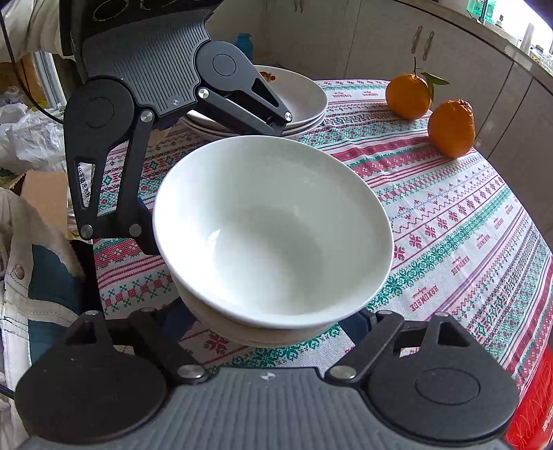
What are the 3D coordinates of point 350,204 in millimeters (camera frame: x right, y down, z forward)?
(43, -17, 129)

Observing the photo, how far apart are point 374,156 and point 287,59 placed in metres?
1.58

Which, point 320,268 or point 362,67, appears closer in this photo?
point 320,268

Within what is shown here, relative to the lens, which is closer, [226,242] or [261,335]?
[261,335]

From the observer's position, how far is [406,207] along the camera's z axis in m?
0.24

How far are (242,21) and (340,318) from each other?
6.259 ft

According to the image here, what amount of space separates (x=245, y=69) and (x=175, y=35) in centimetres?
5.5

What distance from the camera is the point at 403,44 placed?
2.416 feet

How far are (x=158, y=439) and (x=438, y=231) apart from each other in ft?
0.94

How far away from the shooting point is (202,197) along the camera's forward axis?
127mm

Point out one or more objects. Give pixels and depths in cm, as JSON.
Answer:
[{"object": "tablecloth", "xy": [467, 225], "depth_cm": 24.1}]

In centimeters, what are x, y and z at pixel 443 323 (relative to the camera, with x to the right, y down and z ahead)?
(6.6, 3.2, 7.6)

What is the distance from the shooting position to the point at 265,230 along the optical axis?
5.72 inches

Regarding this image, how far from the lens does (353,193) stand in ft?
0.42

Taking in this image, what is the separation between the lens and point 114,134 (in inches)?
4.29

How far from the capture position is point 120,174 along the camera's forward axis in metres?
0.24

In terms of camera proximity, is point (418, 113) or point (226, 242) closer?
point (226, 242)

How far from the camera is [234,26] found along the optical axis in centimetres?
128.0
